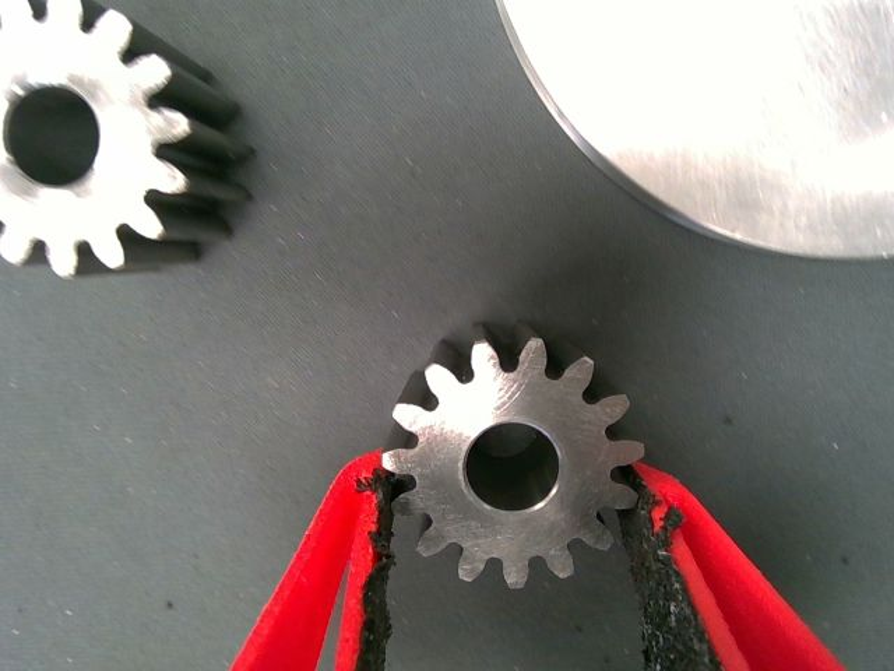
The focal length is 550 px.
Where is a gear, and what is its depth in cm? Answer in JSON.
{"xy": [513, 506], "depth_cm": 8.8}
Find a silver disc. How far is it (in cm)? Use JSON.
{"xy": [743, 115], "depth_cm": 9.3}
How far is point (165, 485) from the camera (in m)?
0.114
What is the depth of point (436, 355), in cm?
9.7
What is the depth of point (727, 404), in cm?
10.8
